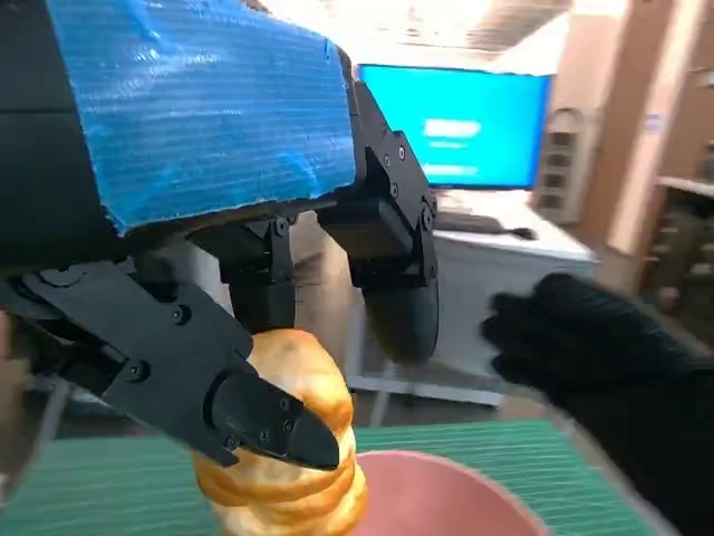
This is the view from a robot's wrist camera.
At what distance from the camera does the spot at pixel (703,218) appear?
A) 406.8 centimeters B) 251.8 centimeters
B
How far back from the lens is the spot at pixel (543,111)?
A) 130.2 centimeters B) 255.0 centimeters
A
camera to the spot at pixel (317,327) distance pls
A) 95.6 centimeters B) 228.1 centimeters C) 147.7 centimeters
B
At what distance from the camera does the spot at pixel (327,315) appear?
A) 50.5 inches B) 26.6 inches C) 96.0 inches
C
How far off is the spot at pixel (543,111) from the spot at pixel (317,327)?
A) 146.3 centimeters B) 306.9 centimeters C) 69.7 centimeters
A
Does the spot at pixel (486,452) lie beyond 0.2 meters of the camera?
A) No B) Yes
B
